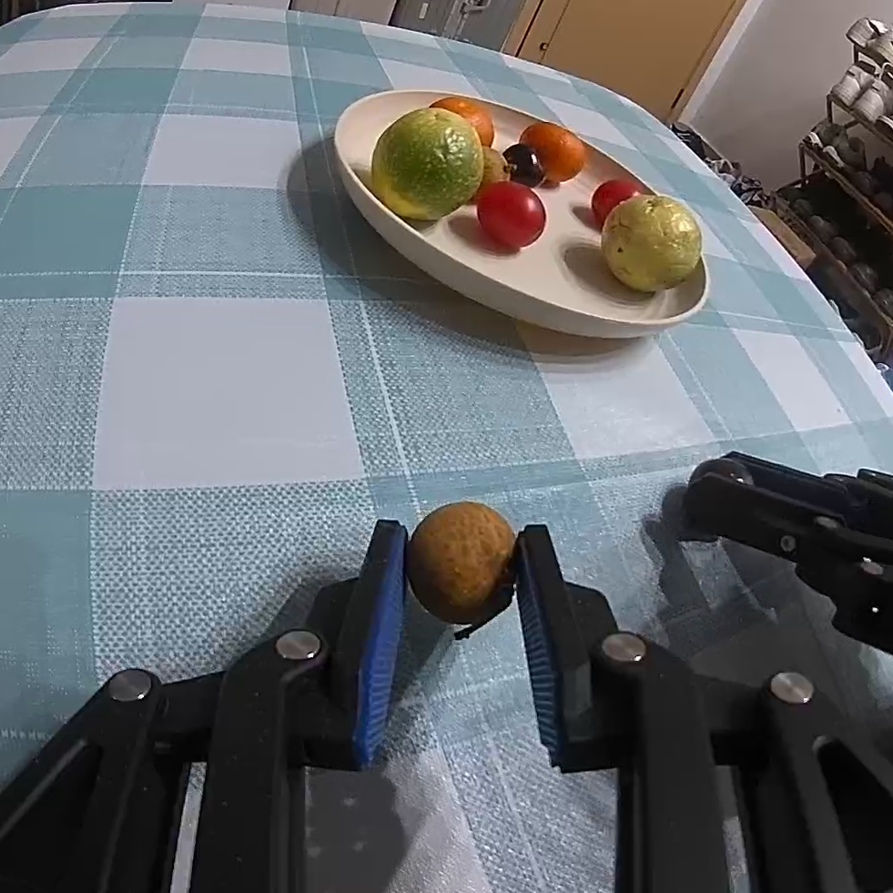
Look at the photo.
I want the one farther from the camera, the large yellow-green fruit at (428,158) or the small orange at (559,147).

the small orange

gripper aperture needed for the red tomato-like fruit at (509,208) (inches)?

1.2 inches

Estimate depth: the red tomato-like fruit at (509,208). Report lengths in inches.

9.8 inches

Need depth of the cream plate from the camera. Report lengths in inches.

10.5 inches

